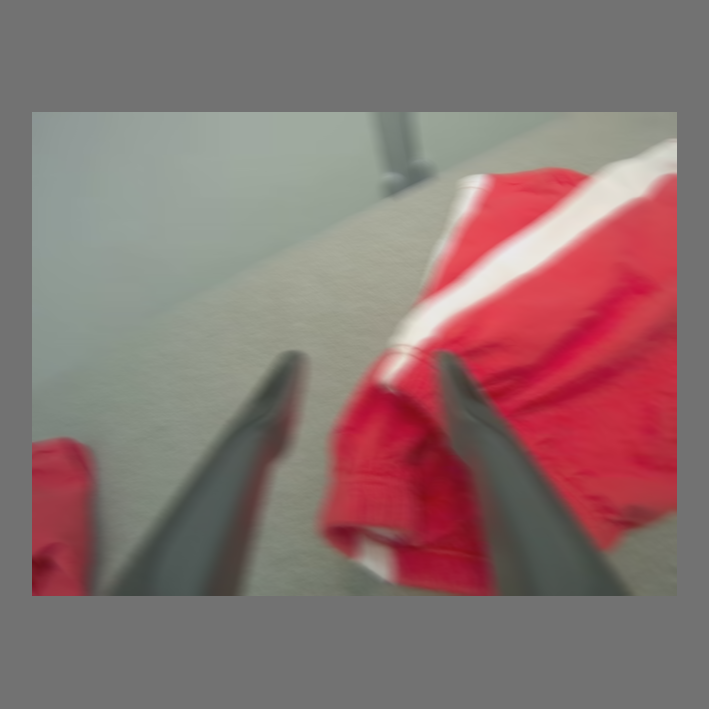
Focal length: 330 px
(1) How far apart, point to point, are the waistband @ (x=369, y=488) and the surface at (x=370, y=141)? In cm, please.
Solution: 63.9 cm.
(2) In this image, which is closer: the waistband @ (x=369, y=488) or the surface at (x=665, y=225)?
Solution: The waistband @ (x=369, y=488).
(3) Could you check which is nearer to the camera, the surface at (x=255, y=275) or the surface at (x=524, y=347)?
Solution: The surface at (x=524, y=347).
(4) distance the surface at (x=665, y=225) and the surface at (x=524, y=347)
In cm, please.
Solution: 12.3 cm.
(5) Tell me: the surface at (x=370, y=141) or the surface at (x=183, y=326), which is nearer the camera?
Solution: The surface at (x=183, y=326).
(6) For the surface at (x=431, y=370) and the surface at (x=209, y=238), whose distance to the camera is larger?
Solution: The surface at (x=209, y=238).
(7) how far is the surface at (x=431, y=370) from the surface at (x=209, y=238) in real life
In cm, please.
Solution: 59.2 cm.
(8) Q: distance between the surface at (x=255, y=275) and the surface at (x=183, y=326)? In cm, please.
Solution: 8.7 cm.
